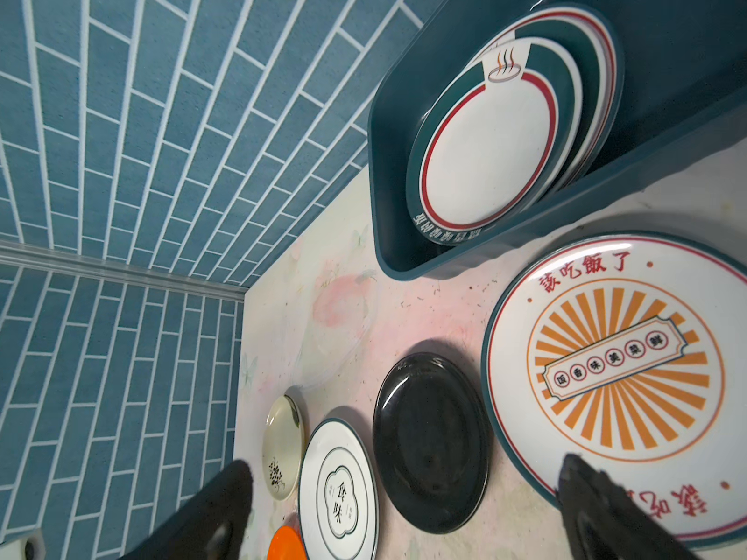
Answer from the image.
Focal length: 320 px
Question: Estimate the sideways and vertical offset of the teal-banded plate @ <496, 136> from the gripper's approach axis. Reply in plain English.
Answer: The sideways and vertical offset from the gripper's axis to the teal-banded plate @ <496, 136> is 9.5 cm to the right and 7.7 cm up.

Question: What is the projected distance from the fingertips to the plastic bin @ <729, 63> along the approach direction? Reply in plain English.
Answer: The approach depth from the fingertips to the plastic bin is about 17.6 cm.

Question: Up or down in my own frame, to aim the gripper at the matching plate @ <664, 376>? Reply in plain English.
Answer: In the end effector's frame, pointing straight at the matching plate @ <664, 376> requires the gripper to move down.

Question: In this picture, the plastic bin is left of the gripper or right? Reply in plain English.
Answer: The plastic bin lies to the gripper's right.

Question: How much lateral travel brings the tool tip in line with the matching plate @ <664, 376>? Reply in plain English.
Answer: For the fingers to line up with the matching plate @ <664, 376>, the hand should shift 16.9 cm to the right.

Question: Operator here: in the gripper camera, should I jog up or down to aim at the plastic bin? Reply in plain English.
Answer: In the wrist camera frame, the gripper points at the plastic bin by going up.

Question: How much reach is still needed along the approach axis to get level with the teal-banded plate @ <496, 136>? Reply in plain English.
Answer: Only counting the approach direction, the teal-banded plate @ <496, 136> is forward of the fingertip plane by 26.3 cm.

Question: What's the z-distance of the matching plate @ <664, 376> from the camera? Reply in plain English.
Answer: Relative to the camera, the matching plate @ <664, 376> sits at a depth of 19.9 cm.

